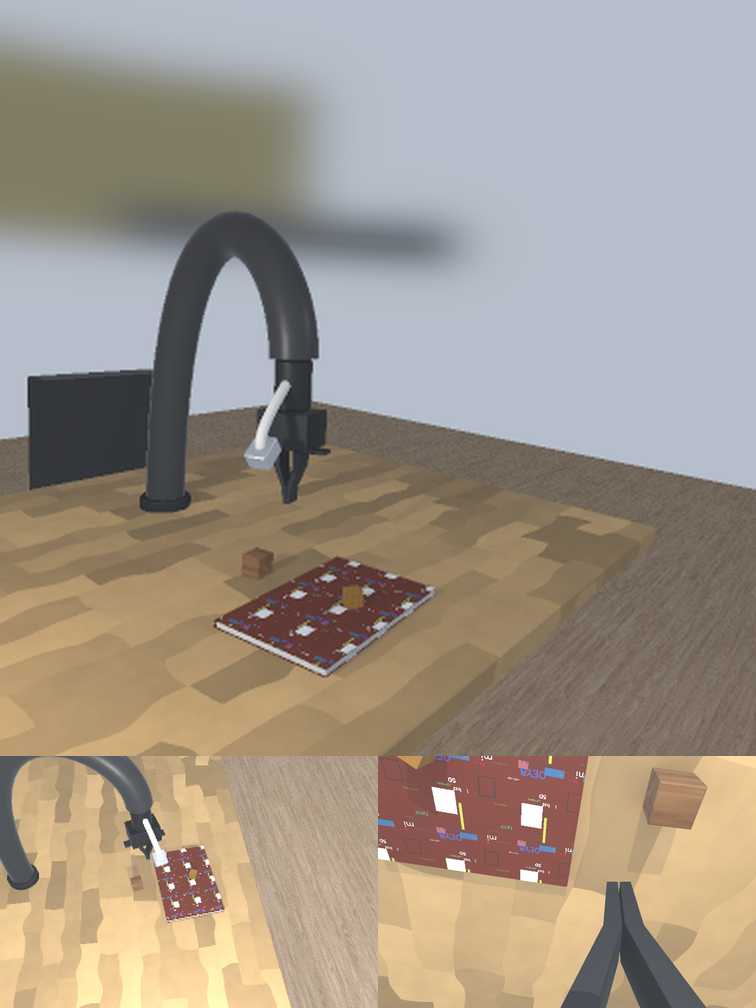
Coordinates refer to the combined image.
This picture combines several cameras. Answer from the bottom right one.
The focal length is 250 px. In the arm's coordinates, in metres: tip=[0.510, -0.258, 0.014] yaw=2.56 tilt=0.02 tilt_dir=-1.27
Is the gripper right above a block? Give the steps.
Block: at (673, 798)
Where the gripper would land: (609, 799)
Error right in the image: about 0.041 m
Error up in the image: about 0.014 m
Image right, in the arm's axes = (cos(yaw), sin(yaw)) = (cos(2.56), sin(2.56)) = (-0.836, 0.549)
Image up, in the arm's axes = (-sin(yaw), cos(yaw)) = (-0.549, -0.836)
Move = error right * image right + error up * image up = 0.041 * (-0.836, 0.549) + 0.014 * (-0.549, -0.836) = (-0.042, 0.011) m
Goal = tip + move = (0.510, -0.258) + (-0.042, 0.011) = (0.468, -0.247) m
Length of the move = sqrt((-0.042)^2 + 0.011^2) = 0.043 m
Lined up (within 0.02 m)? 0.043 >= 0.02, so no
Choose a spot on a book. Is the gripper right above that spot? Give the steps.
Book: at (474, 792)
Where the gripper would land: (609, 799)
Error right in the image: about -0.102 m
Error up in the image: about 0.008 m
Image right, in the arm's axes = (cos(yaw), sin(yaw)) = (cos(2.56), sin(2.56)) = (-0.836, 0.549)
Image up, in the arm's axes = (-sin(yaw), cos(yaw)) = (-0.549, -0.836)
Move = error right * image right + error up * image up = -0.102 * (-0.836, 0.549) + 0.008 * (-0.549, -0.836) = (0.081, -0.063) m
Goal = tip + move = (0.510, -0.258) + (0.081, -0.063) = (0.591, -0.321) m
Length of the move = sqrt(0.081^2 + (-0.063)^2) = 0.103 m
Lined up (within 0.02 m)? 0.103 >= 0.02, so no
